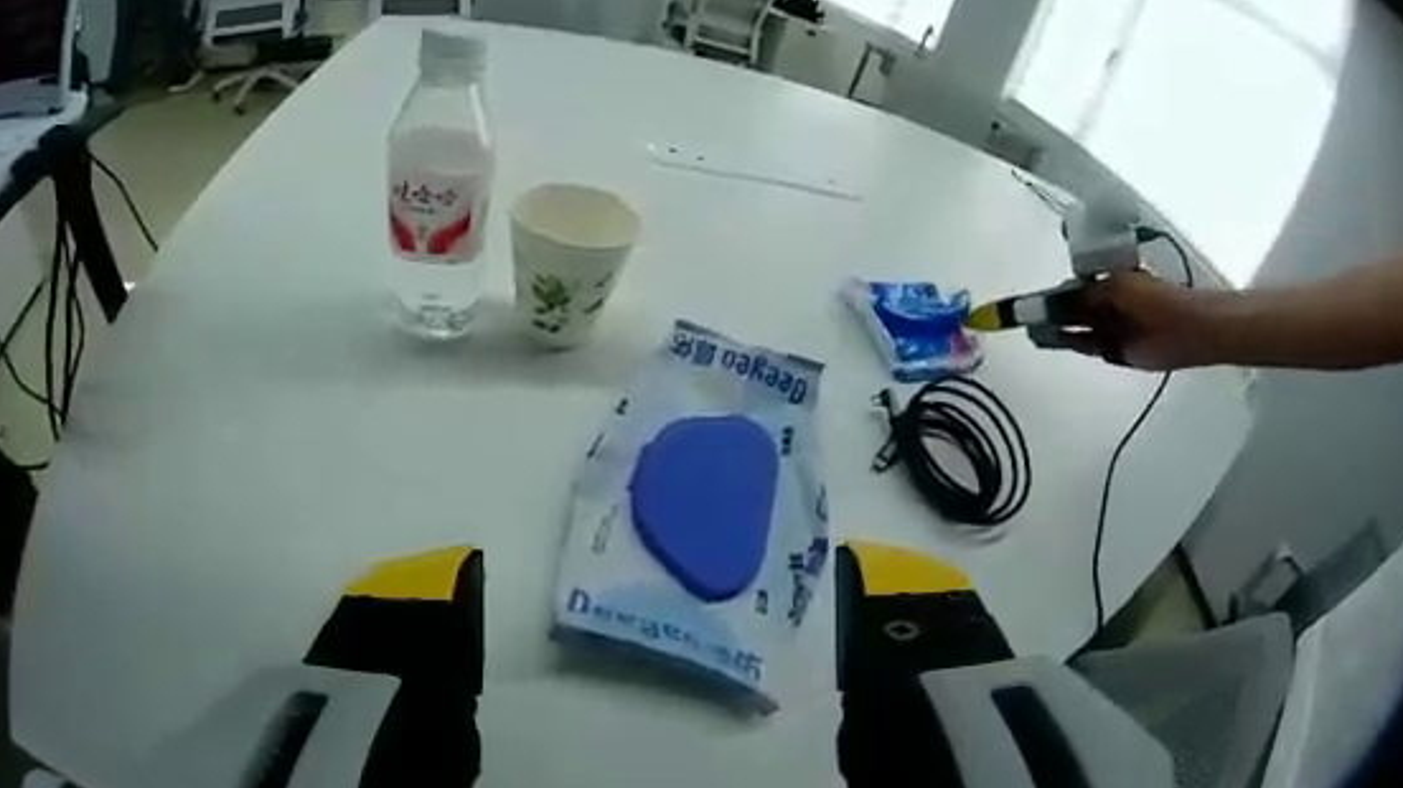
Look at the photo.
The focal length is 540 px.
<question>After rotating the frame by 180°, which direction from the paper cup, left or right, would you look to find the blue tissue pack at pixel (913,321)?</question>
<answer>Left</answer>
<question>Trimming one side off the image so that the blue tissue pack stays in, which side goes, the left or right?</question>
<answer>Left</answer>
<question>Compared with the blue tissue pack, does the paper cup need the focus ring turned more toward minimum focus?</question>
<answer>Yes</answer>
